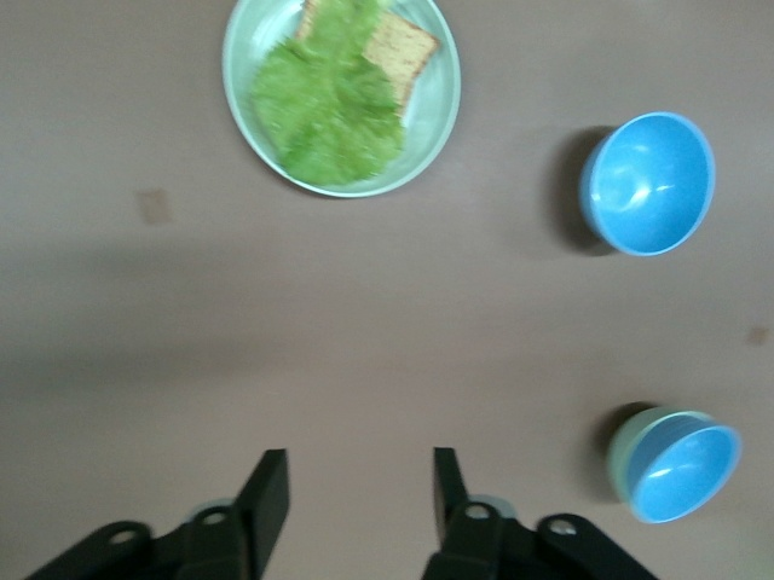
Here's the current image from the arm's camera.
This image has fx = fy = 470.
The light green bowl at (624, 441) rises 0.049 m from the work surface.
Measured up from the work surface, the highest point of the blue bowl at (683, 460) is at 0.080 m.
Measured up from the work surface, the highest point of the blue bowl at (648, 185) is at 0.055 m.
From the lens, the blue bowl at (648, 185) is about 0.481 m away.
